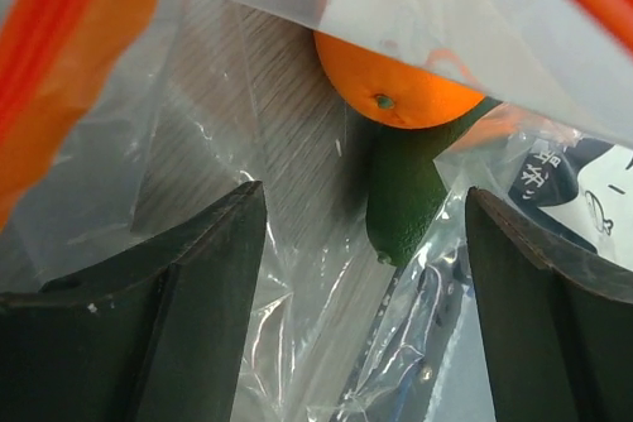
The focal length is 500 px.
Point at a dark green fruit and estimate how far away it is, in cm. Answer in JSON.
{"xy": [406, 187], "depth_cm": 21.7}
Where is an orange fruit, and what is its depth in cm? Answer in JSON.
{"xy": [398, 95], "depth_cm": 17.9}
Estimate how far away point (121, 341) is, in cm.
6.4
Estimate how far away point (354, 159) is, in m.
0.234
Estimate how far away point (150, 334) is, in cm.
7.3
